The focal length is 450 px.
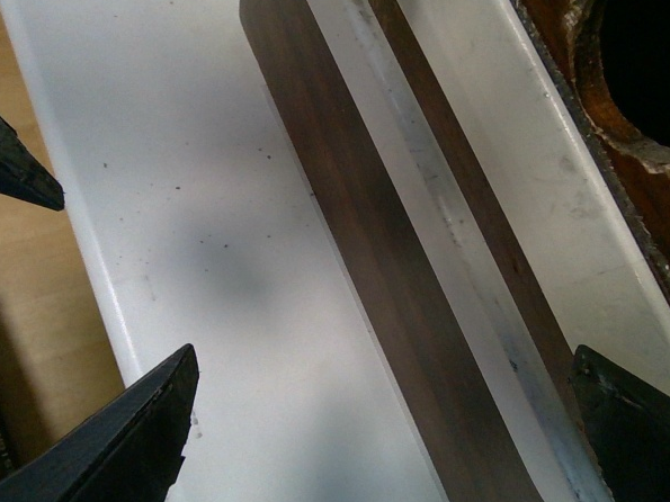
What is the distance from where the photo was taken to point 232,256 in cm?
23.9

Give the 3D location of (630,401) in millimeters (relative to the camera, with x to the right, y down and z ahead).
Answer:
(55, 28, 82)

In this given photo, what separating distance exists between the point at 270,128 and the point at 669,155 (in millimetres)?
210

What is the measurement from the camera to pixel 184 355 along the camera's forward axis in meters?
0.094

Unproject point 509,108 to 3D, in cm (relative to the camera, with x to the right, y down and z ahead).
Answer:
(4.1, -3.3, 10.4)

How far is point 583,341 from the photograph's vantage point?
0.347ft

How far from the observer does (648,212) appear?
9.0cm

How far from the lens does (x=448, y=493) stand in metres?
0.228

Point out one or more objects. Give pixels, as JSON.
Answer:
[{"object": "handle", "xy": [448, 220]}]

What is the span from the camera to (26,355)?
83.3 centimetres

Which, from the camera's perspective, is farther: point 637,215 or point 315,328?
point 315,328

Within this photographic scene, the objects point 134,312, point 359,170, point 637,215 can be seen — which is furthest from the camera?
point 134,312

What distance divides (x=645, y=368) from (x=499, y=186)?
0.052 meters

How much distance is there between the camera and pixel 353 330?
0.801 feet

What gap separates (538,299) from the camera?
0.117 metres

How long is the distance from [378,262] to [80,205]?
0.505 feet

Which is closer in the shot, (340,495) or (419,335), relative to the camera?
(419,335)

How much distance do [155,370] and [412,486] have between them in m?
0.189
